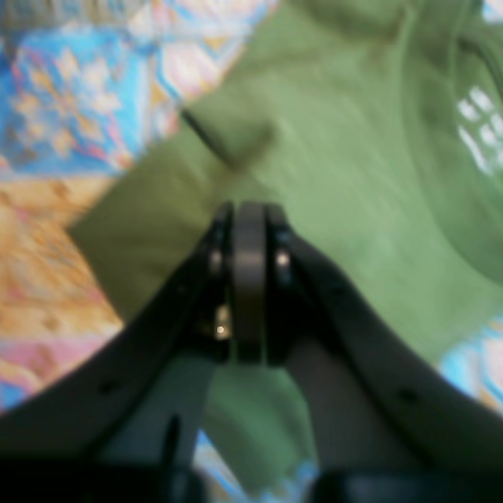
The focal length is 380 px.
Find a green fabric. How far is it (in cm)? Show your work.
Position in the image: (399, 117)
Edges: (250, 43), (448, 349)
Span in the image = sqrt((448 - 250)^2 + (349 - 43)^2) = 364 px
True span: about 20.7 cm
Depth = focal length * true span / span in the image = 380 * 20.7 / 364 = 21.6 cm
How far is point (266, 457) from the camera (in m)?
0.20
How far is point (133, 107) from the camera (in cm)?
22.4
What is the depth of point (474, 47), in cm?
22.7
